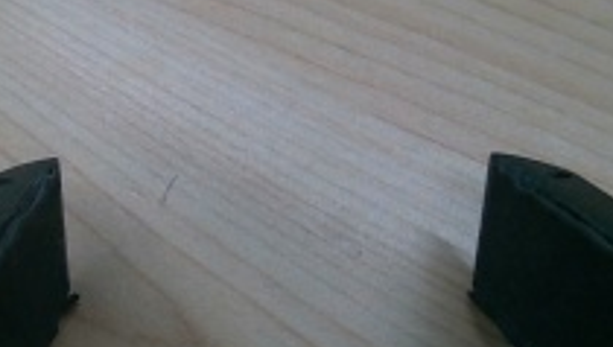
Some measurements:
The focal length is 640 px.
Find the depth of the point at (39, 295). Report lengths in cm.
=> 7.6
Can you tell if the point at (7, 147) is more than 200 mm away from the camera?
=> No.
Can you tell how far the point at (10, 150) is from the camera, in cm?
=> 11.2
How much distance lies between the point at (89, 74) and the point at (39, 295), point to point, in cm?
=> 5.9
